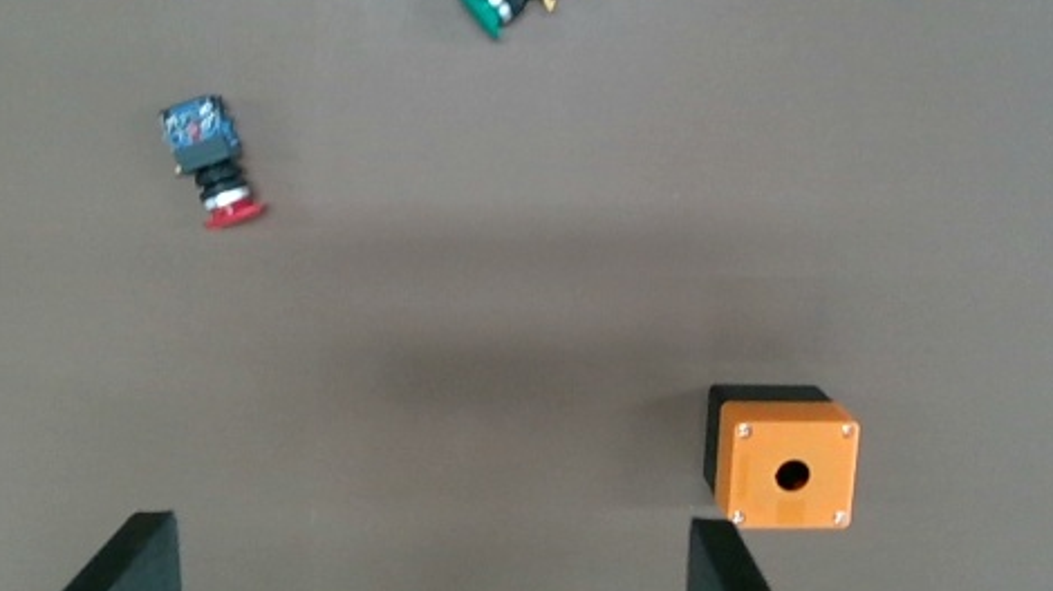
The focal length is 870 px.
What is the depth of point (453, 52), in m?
0.542
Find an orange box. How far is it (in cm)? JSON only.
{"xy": [778, 464], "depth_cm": 53.1}
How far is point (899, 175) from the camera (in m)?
0.559
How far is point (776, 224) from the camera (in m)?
0.565
